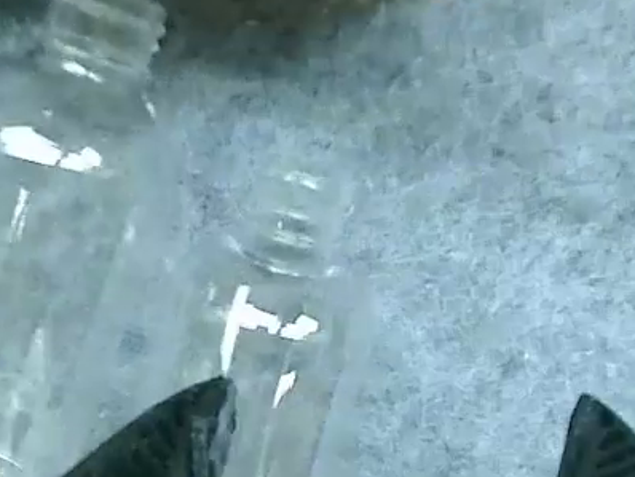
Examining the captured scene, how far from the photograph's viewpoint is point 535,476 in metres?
0.17

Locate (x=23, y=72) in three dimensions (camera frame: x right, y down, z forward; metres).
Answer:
(-0.056, -0.031, 0.137)

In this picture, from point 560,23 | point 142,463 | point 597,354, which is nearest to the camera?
point 142,463

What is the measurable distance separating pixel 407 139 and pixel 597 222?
0.137ft

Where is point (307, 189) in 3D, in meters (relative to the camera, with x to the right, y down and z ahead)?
(-0.002, -0.010, 0.144)

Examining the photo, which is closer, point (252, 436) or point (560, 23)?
point (560, 23)

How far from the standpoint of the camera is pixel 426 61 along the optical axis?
0.444 ft

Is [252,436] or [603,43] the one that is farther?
[252,436]

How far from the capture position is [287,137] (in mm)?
140

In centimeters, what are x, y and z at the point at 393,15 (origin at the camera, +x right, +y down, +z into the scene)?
(1.4, -4.0, 13.3)

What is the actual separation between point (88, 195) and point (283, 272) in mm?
42

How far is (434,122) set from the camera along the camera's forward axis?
139 mm

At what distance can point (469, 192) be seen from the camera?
144mm

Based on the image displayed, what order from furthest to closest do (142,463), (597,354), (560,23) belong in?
(597,354) > (560,23) > (142,463)

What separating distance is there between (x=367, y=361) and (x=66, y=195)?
72mm

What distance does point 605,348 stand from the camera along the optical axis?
0.15m

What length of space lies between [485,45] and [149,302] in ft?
0.28

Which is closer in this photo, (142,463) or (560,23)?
(142,463)

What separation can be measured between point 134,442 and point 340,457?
71 millimetres

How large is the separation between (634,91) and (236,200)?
0.08 m

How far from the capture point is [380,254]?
0.15 m

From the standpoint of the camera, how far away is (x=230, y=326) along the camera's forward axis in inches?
6.04

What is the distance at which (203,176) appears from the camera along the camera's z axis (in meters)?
0.14
